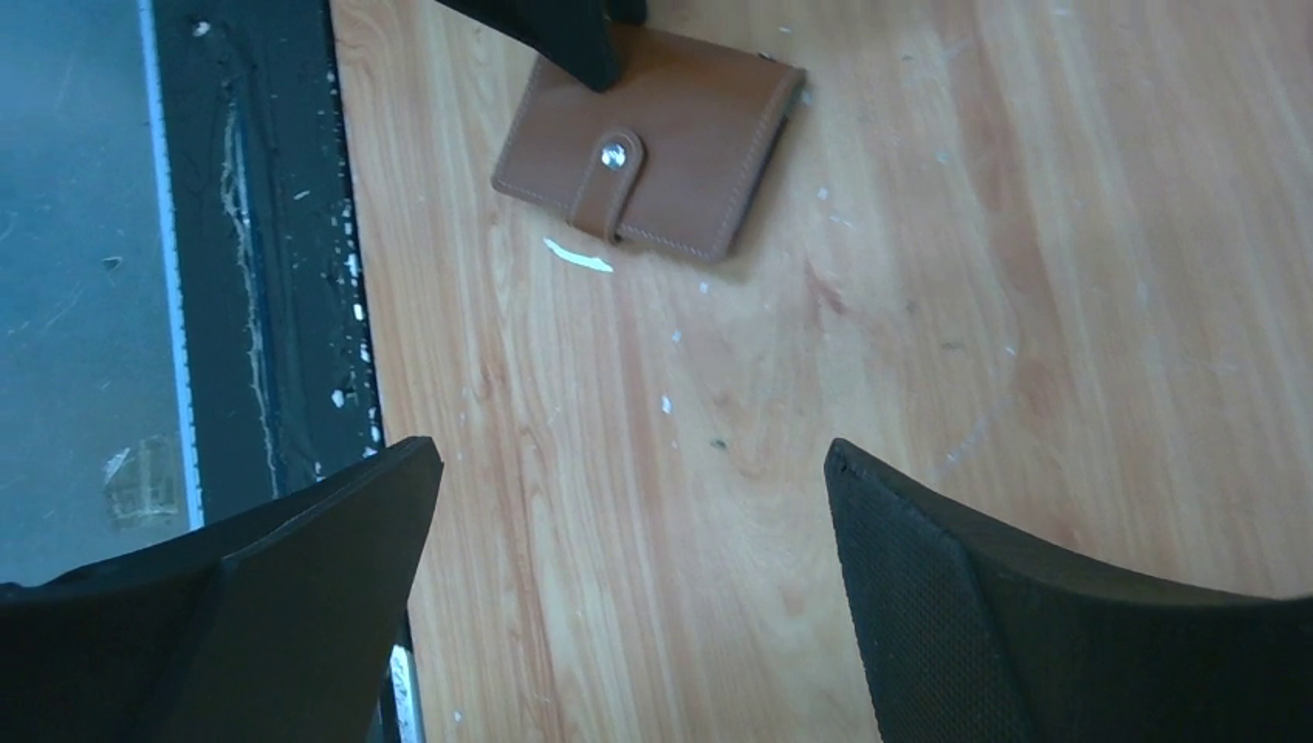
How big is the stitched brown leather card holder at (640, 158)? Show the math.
True size ~ 8.3 cm
Edges: (606, 241), (682, 38)
Apparent size = sqrt((682 - 606)**2 + (241 - 38)**2) = 217 px
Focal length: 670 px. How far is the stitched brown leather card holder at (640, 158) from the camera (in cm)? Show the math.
Depth = focal length * true size / apparent size = 670 * 8.3 / 217 = 25.6 cm
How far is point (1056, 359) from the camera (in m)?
0.210
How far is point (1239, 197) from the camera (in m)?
0.195
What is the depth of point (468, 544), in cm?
28.6
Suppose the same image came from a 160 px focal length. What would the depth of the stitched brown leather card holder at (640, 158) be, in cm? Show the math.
Depth = focal length * true size / apparent size = 160 * 8.3 / 217 = 6.1 cm
